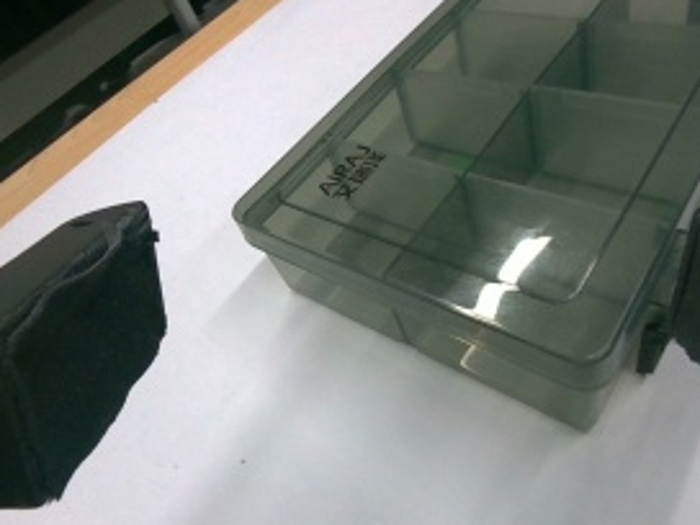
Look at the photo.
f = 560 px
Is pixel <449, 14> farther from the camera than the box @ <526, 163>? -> Yes.
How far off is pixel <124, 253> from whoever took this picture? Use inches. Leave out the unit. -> 3.4
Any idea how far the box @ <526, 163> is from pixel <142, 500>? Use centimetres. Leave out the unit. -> 18.4
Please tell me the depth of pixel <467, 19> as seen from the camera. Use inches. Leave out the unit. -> 9.9
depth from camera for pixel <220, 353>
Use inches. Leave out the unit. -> 8.6
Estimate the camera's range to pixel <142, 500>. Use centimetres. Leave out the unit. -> 18.8
